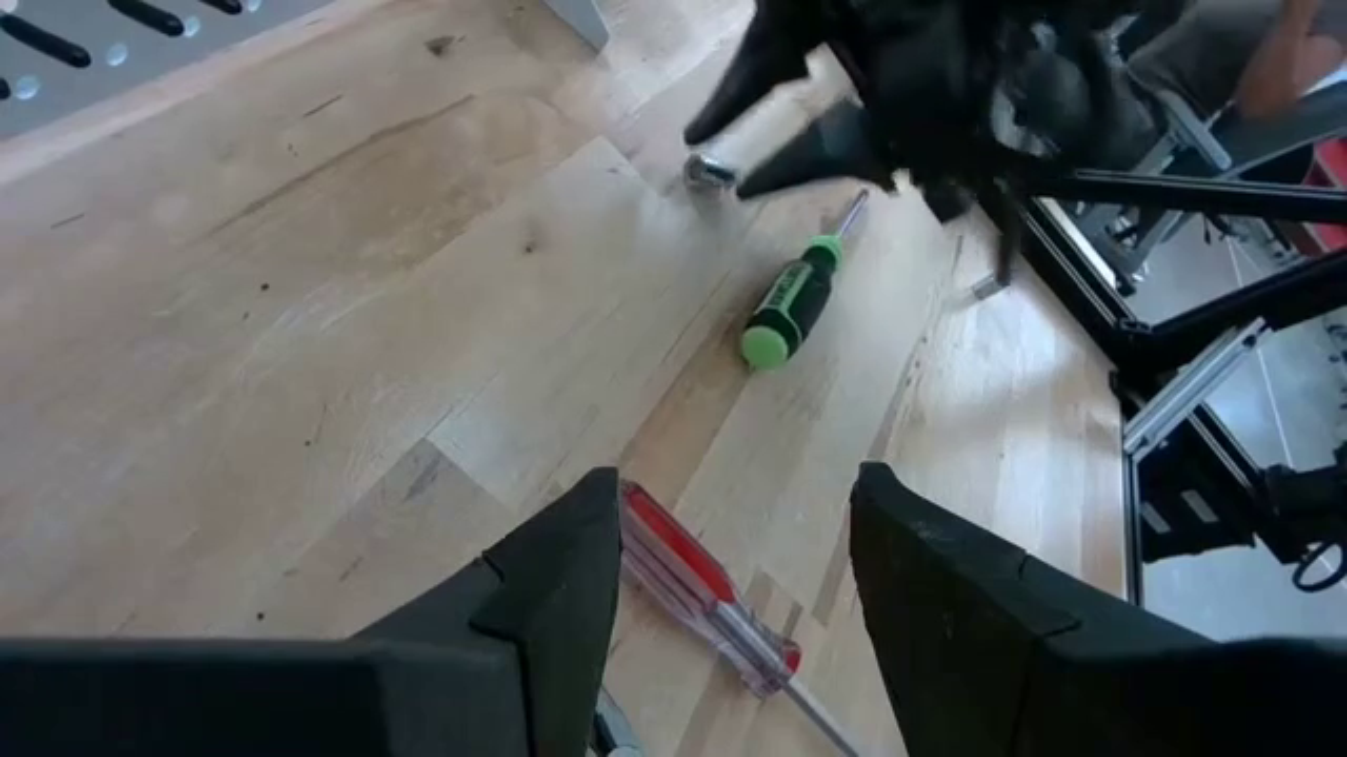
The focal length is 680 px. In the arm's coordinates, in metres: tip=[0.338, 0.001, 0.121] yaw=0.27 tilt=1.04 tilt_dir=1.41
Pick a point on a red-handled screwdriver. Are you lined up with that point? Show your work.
Red-handled screwdriver: pixel (695, 589)
Where the gripper would land, going straight down: (456, 642)
Error right in the picture ≈ 0.074 m
Error up in the picture ≈ 0.022 m
Picture right, in the arm's axes = (cos(yaw), sin(yaw)) = (cos(0.27), sin(0.27)) = (0.964, 0.267)
Picture up, in the arm's axes = (-sin(yaw), cos(yaw)) = (-0.267, 0.964)
Move = error right · picture right + error up · picture up = 0.074 · (0.964, 0.267) + 0.022 · (-0.267, 0.964) = (0.065, 0.041) m
New position = tip + move = (0.338, 0.001) + (0.065, 0.041) = (0.403, 0.042) m
Distance to move = √(0.065² + 0.041²) = 0.077 m
Lined up (within 0.02 m)? 0.077 ≥ 0.02, so no
